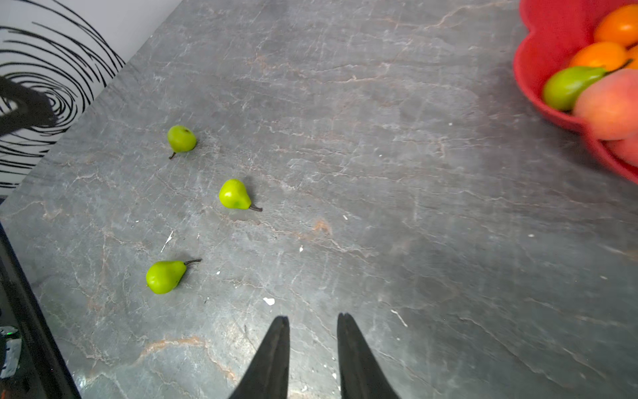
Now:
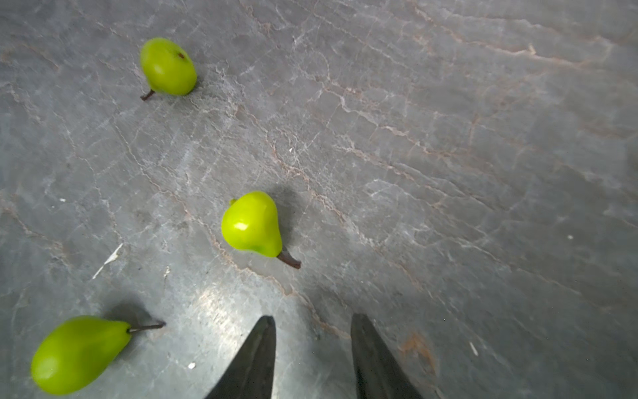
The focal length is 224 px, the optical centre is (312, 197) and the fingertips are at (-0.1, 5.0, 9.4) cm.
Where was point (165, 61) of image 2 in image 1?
[179, 135]
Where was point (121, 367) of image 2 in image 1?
[184, 286]
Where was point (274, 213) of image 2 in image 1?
[242, 185]
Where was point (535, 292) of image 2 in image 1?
[368, 184]
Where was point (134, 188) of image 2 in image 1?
[173, 203]
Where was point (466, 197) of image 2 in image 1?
[333, 153]
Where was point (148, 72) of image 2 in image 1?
[172, 143]
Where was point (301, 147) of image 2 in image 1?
[254, 156]
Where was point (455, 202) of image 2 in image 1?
[328, 157]
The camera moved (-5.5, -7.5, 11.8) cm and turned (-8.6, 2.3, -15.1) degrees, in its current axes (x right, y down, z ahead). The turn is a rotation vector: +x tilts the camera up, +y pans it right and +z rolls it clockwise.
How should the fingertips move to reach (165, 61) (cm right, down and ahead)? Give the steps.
Match in image 1: (179, 135)
Lens distortion: small, but non-square pixels can throw off triangulation
Depth by eye ~ 13.9 cm
Right of the camera ~ -9.1 cm
Down from the camera ~ -8.0 cm
Offset = (right, down, depth) - fingertips = (-9.1, -8.0, 13.9) - (-0.1, 5.0, 9.4) = (-9.0, -13.0, 4.5) cm
Between the fingers? no
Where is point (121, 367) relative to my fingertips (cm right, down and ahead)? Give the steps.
Match in image 1: (184, 286)
Lens distortion: small
Corrected for the turn = (184, 286) rotated by (8.6, -2.3, 15.1) degrees = (162, 215)
Disparity in y = 215 - 367 = -152 px
Pixels from centre = 215 - 197 = 18 px
Depth = (focal length * move down - pixels from centre * move ahead) / disparity = (224 * (-7.5) - 18 * 11.8) / (-152) = (-1680 - 212.4) / (-152) = -1892.4 / (-152) = 12.5 cm
Right of the camera ~ -10.7 cm
Down from the camera ~ 8.9 cm
Offset = (right, down, depth) - fingertips = (-10.7, 8.9, 12.5) - (-0.1, 5.0, 9.4) = (-10.6, 3.9, 3.1) cm
Between the fingers? no
